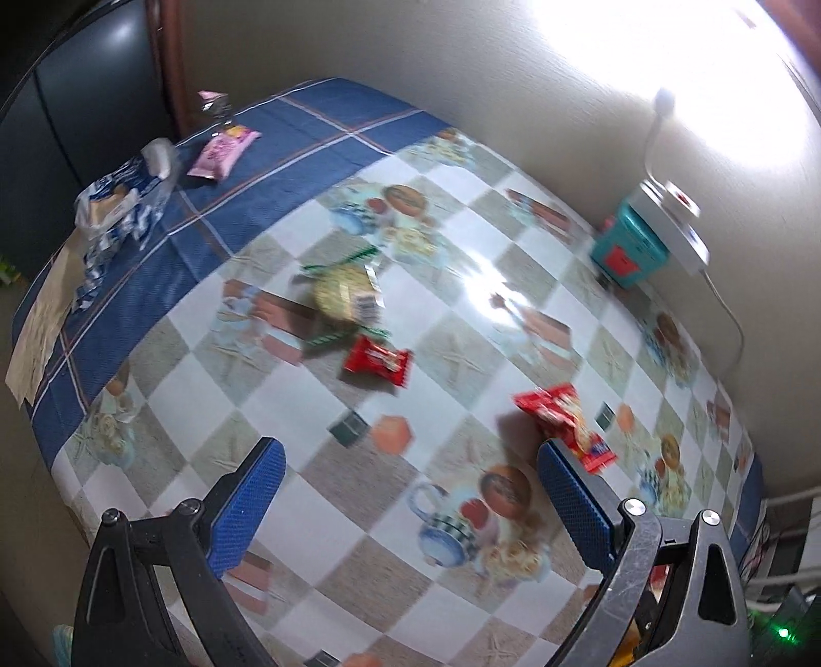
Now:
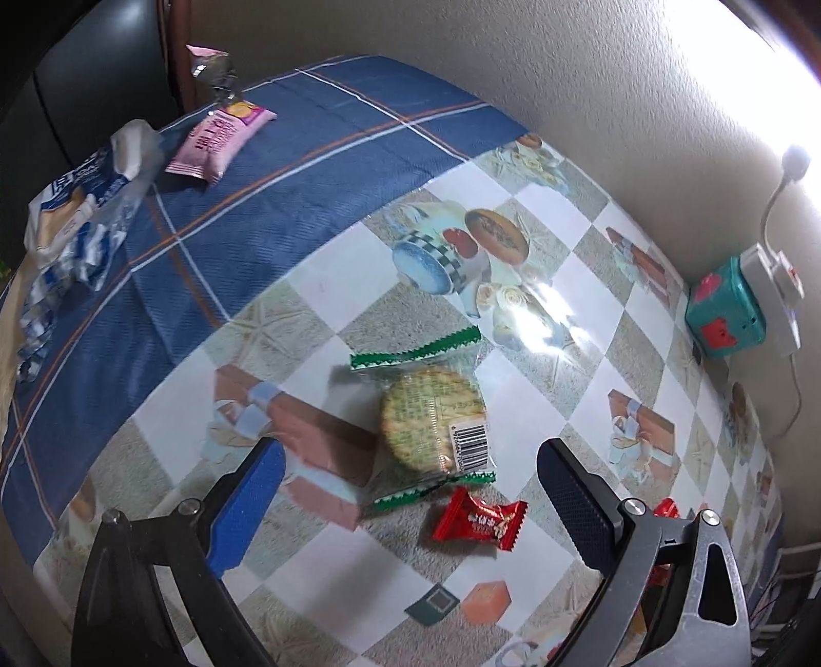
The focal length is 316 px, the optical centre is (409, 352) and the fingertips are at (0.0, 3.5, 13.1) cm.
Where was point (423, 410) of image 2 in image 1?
[337, 286]
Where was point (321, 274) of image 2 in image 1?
[288, 229]
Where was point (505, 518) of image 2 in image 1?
[393, 355]
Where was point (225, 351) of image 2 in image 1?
[230, 272]
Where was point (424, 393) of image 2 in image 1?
[338, 278]
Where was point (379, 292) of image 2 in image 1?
[322, 235]
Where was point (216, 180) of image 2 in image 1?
[222, 180]
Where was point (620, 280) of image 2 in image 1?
[512, 224]
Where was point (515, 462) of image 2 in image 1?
[409, 332]
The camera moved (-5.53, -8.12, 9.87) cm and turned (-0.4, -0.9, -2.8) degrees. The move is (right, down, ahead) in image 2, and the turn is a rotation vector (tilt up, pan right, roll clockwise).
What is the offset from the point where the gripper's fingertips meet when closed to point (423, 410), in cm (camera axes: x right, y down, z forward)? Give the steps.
Same point in image 1: (337, 286)
Lens distortion: small
Corrected for the turn = (337, 286) rotated by (0.4, 0.9, 2.8) degrees = (345, 281)
Disparity in y = 281 - 410 = -129 px
Pixels from centre = 281 - 352 = -71 px
Depth = (focal length * move down - pixels from centre * move ahead) / disparity = (316 * (-8.12) - (-71) * 9.87) / (-129) = (-2565.92 - (-700.77)) / (-129) = -1865.15 / (-129) = 14.5 cm
Right of the camera = (x - centre x) * depth / focal length = (423 - 409) * 14.5 / 316 = 0.6 cm
Down from the camera = (y - centre y) * depth / focal length = (410 - 352) * 14.5 / 316 = 2.7 cm
Offset = (right, down, depth) - fingertips = (0.6, 2.7, 14.5) - (0.0, 3.5, 13.1) = (0.6, -0.8, 1.4) cm
Is that point where the fingertips would close? no
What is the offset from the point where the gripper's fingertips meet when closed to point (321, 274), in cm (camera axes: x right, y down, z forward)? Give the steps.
Same point in image 1: (288, 229)
Lens distortion: too large to triangulate
Estimated depth ≈ 17.4 cm
Right of the camera ≈ -5.0 cm
Down from the camera ≈ -4.5 cm
Offset = (right, down, depth) - fingertips = (-5.0, -4.5, 17.4) - (0.0, 3.5, 13.1) = (-5.0, -8.0, 4.3) cm
Is that point where the fingertips would close? no
